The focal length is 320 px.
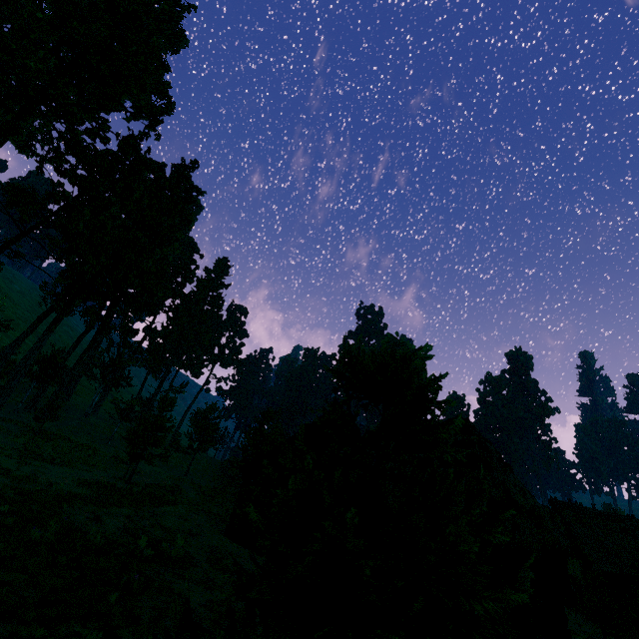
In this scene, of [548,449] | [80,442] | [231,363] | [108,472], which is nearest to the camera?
[108,472]

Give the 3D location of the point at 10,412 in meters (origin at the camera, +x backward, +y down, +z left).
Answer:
(-31.25, 9.13, 30.22)

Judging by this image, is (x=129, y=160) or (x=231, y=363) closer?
(x=129, y=160)

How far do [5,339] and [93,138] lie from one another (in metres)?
41.9

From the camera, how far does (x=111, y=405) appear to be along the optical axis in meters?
56.5

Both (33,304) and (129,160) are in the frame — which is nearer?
(129,160)

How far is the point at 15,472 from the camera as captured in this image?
1270cm

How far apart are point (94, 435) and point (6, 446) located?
1477 cm

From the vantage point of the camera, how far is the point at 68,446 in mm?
27609

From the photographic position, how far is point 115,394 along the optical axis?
213 ft

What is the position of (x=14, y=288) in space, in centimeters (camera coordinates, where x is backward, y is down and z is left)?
(-7275, -716, 6945)

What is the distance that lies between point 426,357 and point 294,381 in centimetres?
7952

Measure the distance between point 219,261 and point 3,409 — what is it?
38.1 metres

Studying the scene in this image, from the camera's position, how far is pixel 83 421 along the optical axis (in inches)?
1458

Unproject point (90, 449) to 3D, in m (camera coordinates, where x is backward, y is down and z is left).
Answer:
(-29.19, 11.90, 20.93)

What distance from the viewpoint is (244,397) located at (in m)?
73.8

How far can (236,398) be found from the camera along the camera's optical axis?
235 ft

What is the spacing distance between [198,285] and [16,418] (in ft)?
107

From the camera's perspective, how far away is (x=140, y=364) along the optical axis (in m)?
52.7

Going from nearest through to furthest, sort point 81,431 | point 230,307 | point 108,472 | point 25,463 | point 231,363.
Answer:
1. point 25,463
2. point 108,472
3. point 81,431
4. point 231,363
5. point 230,307

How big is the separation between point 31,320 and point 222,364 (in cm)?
3981

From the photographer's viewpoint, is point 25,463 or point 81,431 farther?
point 81,431

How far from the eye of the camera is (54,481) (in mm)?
12797
